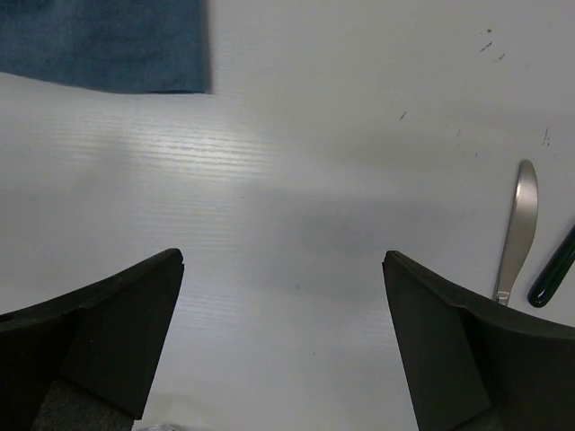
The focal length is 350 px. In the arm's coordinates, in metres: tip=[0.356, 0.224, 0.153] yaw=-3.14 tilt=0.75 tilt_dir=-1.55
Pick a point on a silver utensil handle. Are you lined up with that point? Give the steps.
Silver utensil handle: at (519, 229)
Where the gripper would land if lowered vertically: (292, 217)
Error right in the picture ≈ 0.188 m
Error up in the picture ≈ -0.010 m
Picture right, in the arm's axes = (cos(yaw), sin(yaw)) = (cos(-3.14), sin(-3.14)) = (-1.000, -0.002)
Picture up, in the arm's axes = (-sin(yaw), cos(yaw)) = (0.002, -1.000)
Move = error right × picture right + error up × picture up = 0.188 × (-1.000, -0.002) + (-0.010) × (0.002, -1.000) = (-0.188, 0.010) m
New position = tip + move = (0.356, 0.224) + (-0.188, 0.010) = (0.168, 0.234) m
Distance to move = √((-0.188)² + 0.010²) = 0.188 m
Lined up (within 0.02 m)? 0.188 ≥ 0.02, so no
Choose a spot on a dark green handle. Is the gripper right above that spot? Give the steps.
Dark green handle: at (554, 269)
Where the gripper would land if lowered vertically: (292, 217)
Error right in the picture ≈ 0.217 m
Error up in the picture ≈ -0.043 m
Picture right, in the arm's axes = (cos(yaw), sin(yaw)) = (cos(-3.14), sin(-3.14)) = (-1.000, -0.002)
Picture up, in the arm's axes = (-sin(yaw), cos(yaw)) = (0.002, -1.000)
Move = error right × picture right + error up × picture up = 0.217 × (-1.000, -0.002) + (-0.043) × (0.002, -1.000) = (-0.217, 0.043) m
New position = tip + move = (0.356, 0.224) + (-0.217, 0.043) = (0.139, 0.267) m
Distance to move = √((-0.217)² + 0.043²) = 0.221 m
Lined up (within 0.02 m)? 0.221 ≥ 0.02, so no
